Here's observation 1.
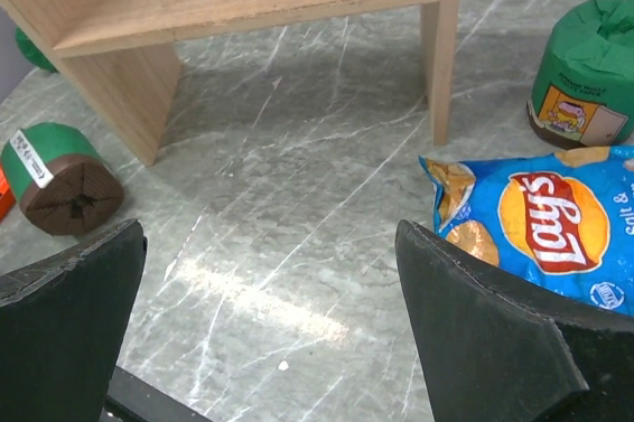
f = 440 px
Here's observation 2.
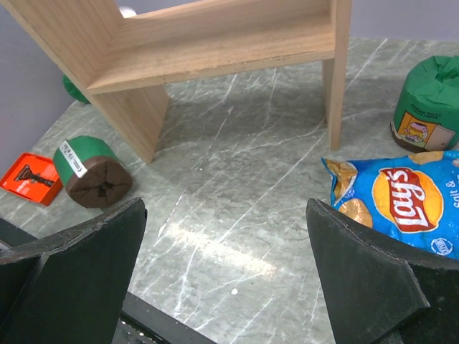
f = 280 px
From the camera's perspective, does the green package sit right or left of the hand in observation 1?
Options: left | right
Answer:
right
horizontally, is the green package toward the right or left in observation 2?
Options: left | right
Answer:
right
